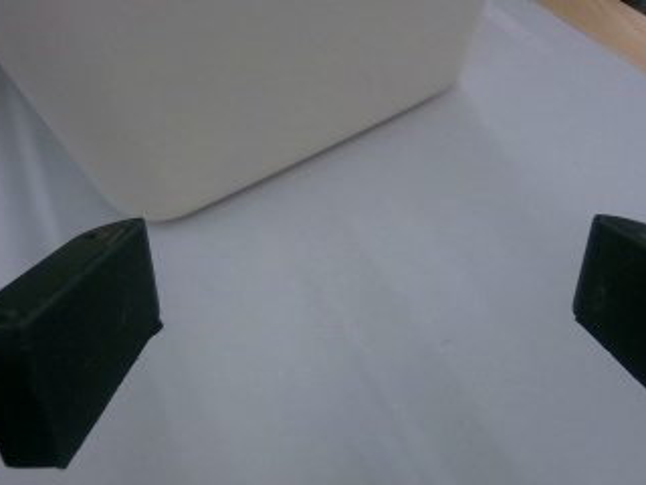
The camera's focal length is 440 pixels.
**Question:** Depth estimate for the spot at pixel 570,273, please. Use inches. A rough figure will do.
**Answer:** Around 9in

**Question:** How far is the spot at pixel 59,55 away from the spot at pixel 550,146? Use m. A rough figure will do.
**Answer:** Around 0.26m

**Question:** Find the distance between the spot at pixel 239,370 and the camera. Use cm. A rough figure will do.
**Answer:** Around 20cm

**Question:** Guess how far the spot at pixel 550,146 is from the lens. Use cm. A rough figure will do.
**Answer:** Around 26cm

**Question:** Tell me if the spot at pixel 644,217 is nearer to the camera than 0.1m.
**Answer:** No

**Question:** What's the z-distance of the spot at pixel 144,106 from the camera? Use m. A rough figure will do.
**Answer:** Around 0.18m

